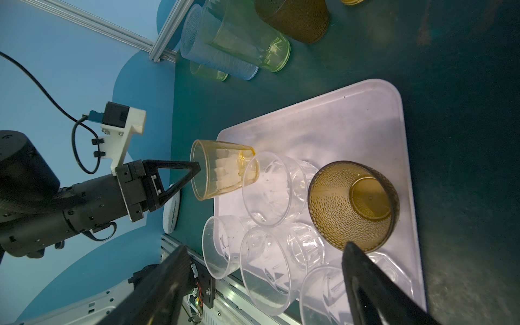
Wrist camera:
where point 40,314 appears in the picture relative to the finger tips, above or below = below
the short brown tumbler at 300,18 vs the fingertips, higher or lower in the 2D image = higher
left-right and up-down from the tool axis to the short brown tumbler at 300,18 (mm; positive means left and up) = (-55, 123)
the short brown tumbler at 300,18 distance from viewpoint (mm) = 241
